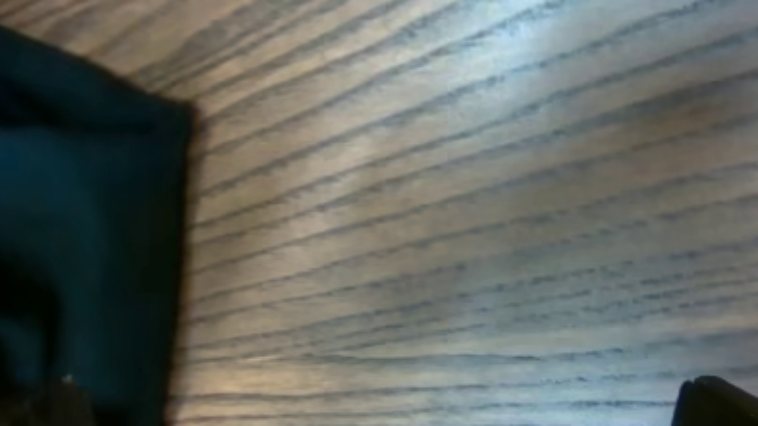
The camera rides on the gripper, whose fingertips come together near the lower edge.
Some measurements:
To reach the black fabric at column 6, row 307, the hand has to go left.
From the viewpoint of this photo, the black fabric is 0.202 m away.
